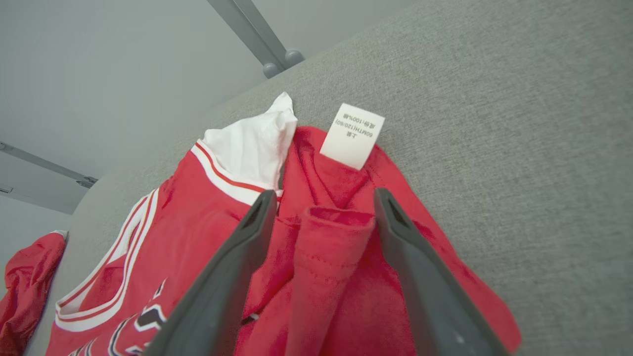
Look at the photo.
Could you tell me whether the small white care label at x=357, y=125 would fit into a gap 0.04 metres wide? yes
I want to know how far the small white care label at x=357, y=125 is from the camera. 5.3 inches
